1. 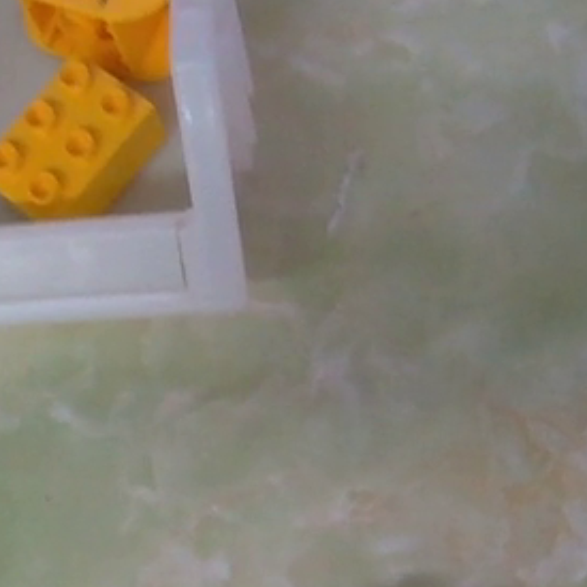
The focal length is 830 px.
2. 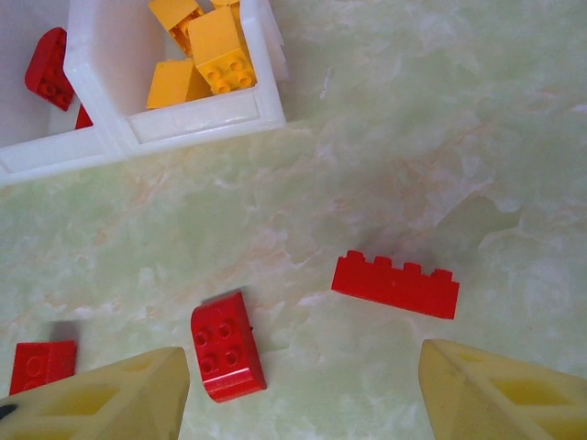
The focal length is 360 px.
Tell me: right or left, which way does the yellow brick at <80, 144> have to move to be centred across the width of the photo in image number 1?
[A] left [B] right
[B] right
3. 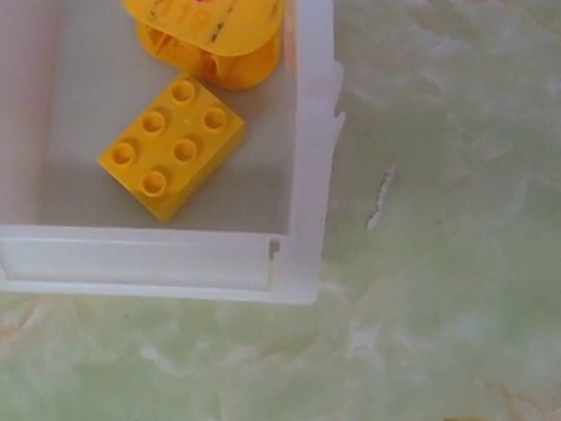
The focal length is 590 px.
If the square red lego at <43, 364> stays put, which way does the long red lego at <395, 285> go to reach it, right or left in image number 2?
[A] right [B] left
[B] left
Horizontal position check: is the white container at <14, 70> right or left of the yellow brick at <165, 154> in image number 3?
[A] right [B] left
[B] left
